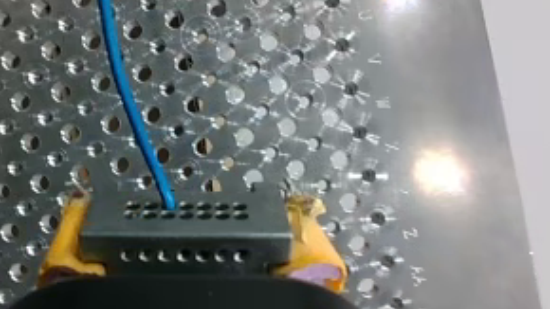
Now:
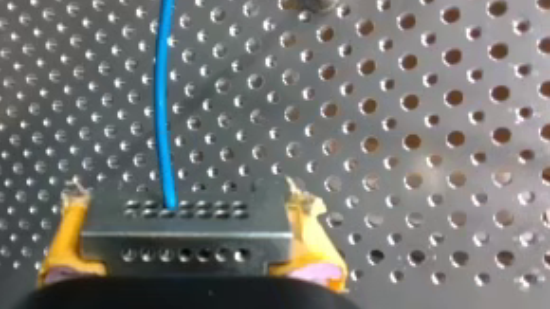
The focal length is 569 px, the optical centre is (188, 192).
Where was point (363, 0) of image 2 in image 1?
out of view
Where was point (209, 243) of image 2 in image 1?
moved
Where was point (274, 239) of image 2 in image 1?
moved
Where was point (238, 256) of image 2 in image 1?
moved
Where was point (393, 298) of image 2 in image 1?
out of view
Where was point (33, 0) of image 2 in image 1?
out of view
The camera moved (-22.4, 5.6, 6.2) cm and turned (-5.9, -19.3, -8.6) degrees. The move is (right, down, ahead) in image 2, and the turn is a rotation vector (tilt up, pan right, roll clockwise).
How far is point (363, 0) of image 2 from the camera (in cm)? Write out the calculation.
In image 1: out of view, so can't triangulate
Depth ≈ 29.7 cm
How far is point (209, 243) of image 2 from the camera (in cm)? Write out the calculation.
In image 1: it moved, so can't triangulate
Depth ≈ 11.0 cm
